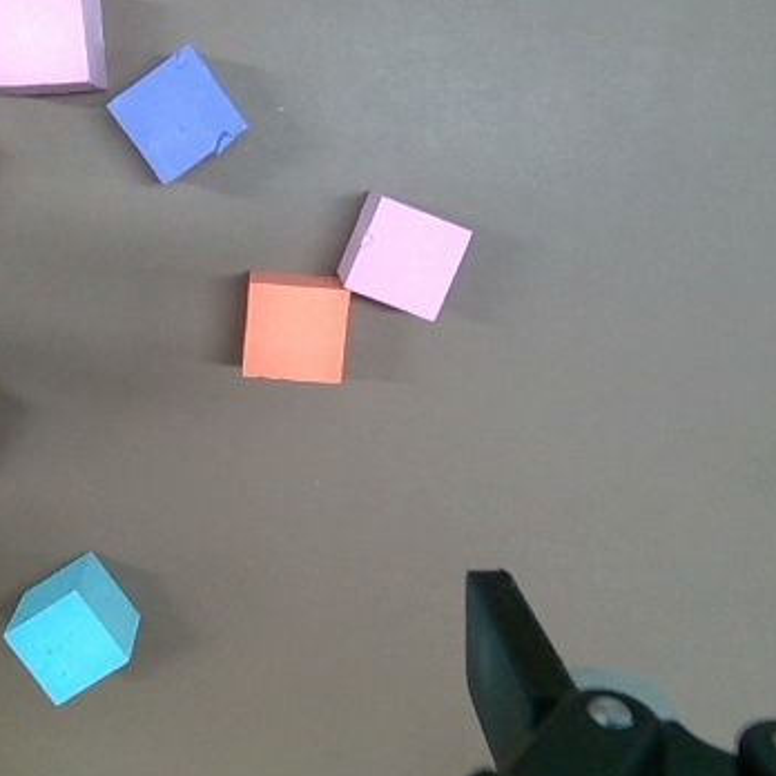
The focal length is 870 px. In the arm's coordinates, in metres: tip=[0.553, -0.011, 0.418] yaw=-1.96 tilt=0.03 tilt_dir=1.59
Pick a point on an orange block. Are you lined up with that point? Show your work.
Orange block: pixel (297, 315)
Where the gripper would land: (263, 291)
Gap right in the image: about 0.021 m
Gap up in the image: about -0.015 m
Image right, in the arm's axes = (cos(yaw), sin(yaw)) = (cos(-1.96), sin(-1.96)) = (-0.379, -0.925)
Image up, in the arm's axes = (-sin(yaw), cos(yaw)) = (0.925, -0.379)
Move = gap right * image right + gap up * image up = 0.021 * (-0.379, -0.925) + (-0.015) * (0.925, -0.379) = (-0.022, -0.014) m
Goal = tip + move = (0.553, -0.011) + (-0.022, -0.014) = (0.531, -0.025) m
Distance to move = sqrt((-0.022)^2 + (-0.014)^2) = 0.026 m
Lined up (within 0.02 m)? 0.026 >= 0.02, so no
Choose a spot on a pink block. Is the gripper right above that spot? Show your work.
Pink block: pixel (402, 259)
Where the gripper would land: (263, 291)
Gap right in the image: about 0.084 m
Gap up in the image: about 0.018 m
Image right, in the arm's axes = (cos(yaw), sin(yaw)) = (cos(-1.96), sin(-1.96)) = (-0.379, -0.925)
Image up, in the arm's axes = (-sin(yaw), cos(yaw)) = (0.925, -0.379)
Move = gap right * image right + gap up * image up = 0.084 * (-0.379, -0.925) + 0.018 * (0.925, -0.379) = (-0.015, -0.085) m
Goal = tip + move = (0.553, -0.011) + (-0.015, -0.085) = (0.538, -0.096) m
Distance to move = sqrt((-0.015)^2 + (-0.085)^2) = 0.086 m
Lined up (within 0.02 m)? 0.086 >= 0.02, so no
